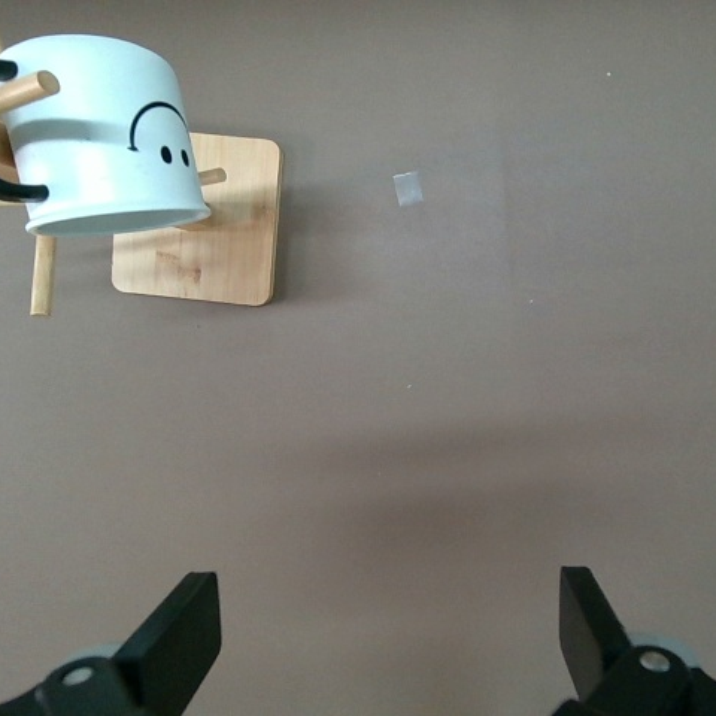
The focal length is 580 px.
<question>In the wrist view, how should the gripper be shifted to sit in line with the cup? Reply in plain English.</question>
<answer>Jog 15.3 centimetres to the left and 15.2 centimetres up.</answer>
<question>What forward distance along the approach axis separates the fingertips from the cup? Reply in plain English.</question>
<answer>13.8 centimetres or so.</answer>
